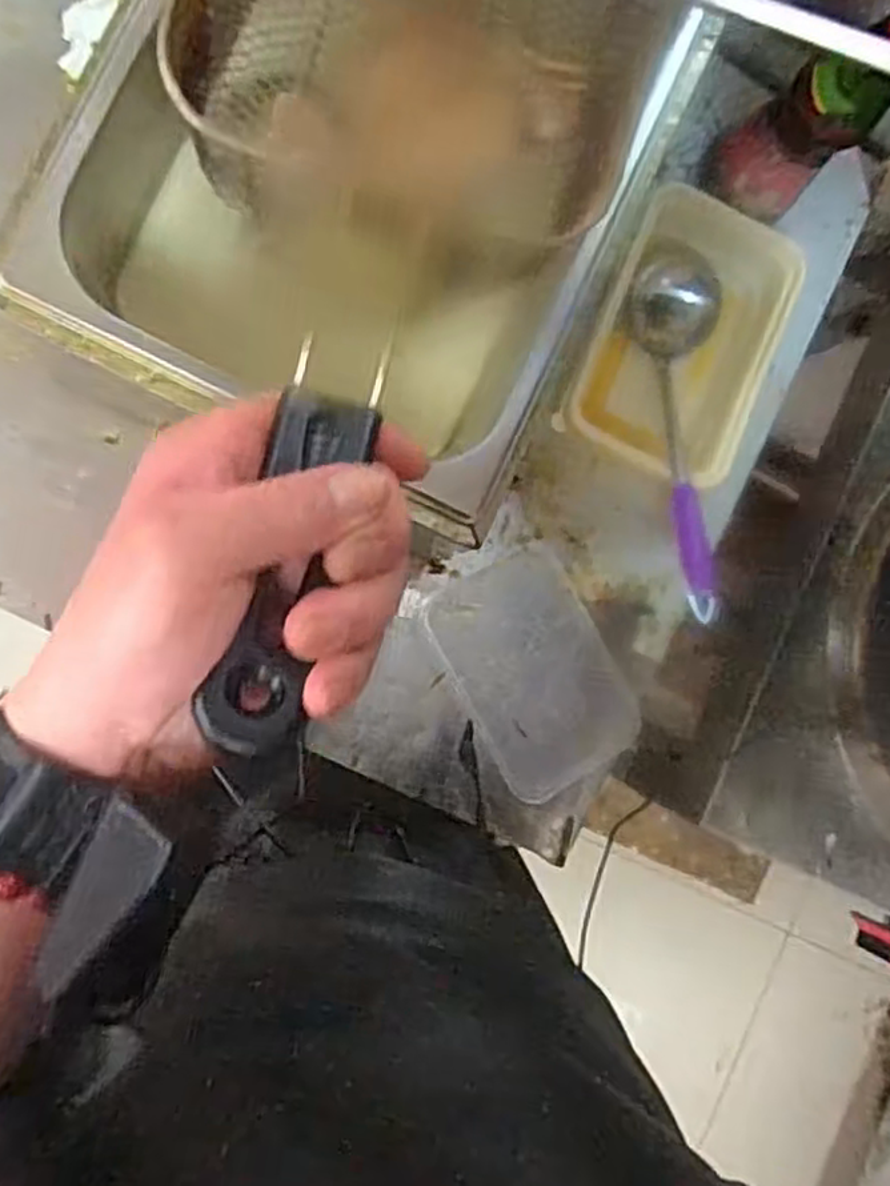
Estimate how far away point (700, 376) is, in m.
0.60
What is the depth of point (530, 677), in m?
0.62
